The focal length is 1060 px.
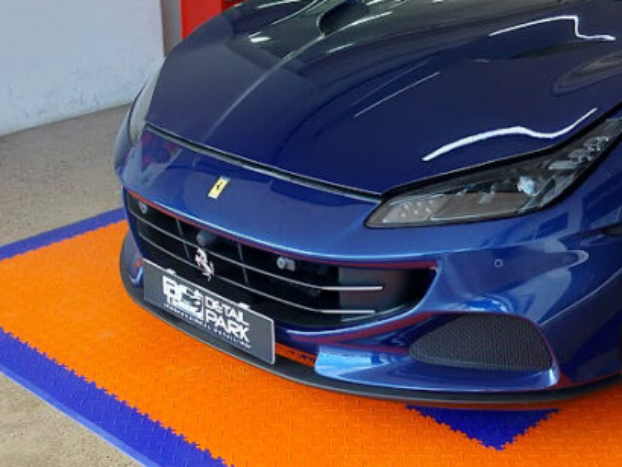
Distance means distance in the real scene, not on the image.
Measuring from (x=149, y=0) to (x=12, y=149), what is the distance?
106cm

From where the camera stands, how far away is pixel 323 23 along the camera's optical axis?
9.30 feet

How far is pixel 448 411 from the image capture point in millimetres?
2568

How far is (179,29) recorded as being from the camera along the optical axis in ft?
18.7

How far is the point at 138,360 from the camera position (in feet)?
9.24

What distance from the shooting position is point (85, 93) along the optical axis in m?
5.12

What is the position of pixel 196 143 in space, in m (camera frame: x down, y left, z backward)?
(-0.21, 0.27, -2.46)

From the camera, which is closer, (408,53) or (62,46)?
(408,53)

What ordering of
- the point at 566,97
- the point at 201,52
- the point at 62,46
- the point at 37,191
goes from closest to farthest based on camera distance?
the point at 566,97 < the point at 201,52 < the point at 37,191 < the point at 62,46

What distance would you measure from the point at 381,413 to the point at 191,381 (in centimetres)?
50

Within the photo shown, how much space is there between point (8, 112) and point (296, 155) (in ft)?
9.67

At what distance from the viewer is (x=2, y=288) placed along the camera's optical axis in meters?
3.28

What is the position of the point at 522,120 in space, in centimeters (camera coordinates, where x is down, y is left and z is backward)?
(-24, -44, -221)

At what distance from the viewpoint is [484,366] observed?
2.16 metres

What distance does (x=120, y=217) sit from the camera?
384cm

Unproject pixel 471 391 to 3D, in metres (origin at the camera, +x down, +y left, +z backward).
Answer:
(0.32, -0.33, -2.18)

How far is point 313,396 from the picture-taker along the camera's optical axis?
2650mm

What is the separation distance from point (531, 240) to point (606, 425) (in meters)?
0.66

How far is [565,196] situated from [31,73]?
3381 millimetres

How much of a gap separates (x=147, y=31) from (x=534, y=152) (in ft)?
11.3

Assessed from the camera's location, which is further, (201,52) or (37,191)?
(37,191)

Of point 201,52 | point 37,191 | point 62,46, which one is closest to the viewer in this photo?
point 201,52
